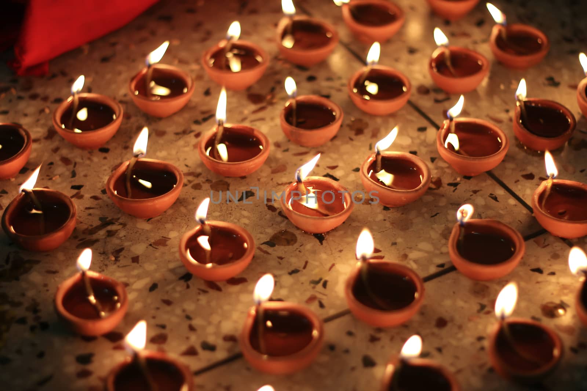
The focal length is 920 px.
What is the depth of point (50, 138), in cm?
85.1
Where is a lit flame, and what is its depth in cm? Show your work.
Location: (506, 301)
Opposite edges: (499, 318), (513, 282)
Size in the image = sqrt((513 - 499)^2 + (318 - 282)^2) = 39 px
Physical size: about 2.8 cm
Depth = focal length * physical size / size in the image = 920 * 2.8 / 39 = 66.1 cm
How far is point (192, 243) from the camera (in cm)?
73.0
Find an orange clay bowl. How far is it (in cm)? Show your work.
Location: (281, 360)
Opposite edges: (241, 351), (323, 332)
Size in the image = sqrt((323 - 241)^2 + (351 - 332)^2) = 84 px
Physical size: about 6.0 cm
Depth = focal length * physical size / size in the image = 920 * 6.0 / 84 = 65.7 cm
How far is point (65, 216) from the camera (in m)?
0.756
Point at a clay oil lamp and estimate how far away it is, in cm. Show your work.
Location: (521, 343)
Opposite edges: (498, 295), (539, 381)
Size in the image = sqrt((539 - 498)^2 + (381 - 295)^2) = 95 px
Physical size: about 6.9 cm
Depth = focal length * physical size / size in the image = 920 * 6.9 / 95 = 66.8 cm
